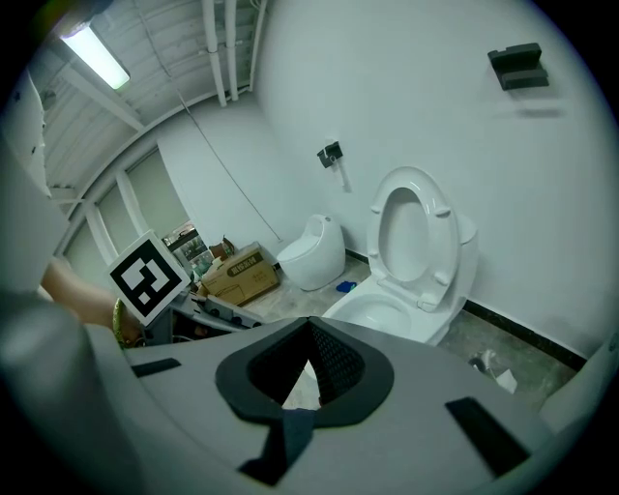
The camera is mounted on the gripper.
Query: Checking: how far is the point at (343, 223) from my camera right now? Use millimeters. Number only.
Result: 1439
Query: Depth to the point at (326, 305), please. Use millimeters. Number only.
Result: 1163
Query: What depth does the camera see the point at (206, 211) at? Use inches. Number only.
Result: 66.8
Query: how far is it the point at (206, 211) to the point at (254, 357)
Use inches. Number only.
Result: 86.7
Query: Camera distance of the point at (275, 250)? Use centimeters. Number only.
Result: 215.9
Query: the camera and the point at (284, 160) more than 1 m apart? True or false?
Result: True.
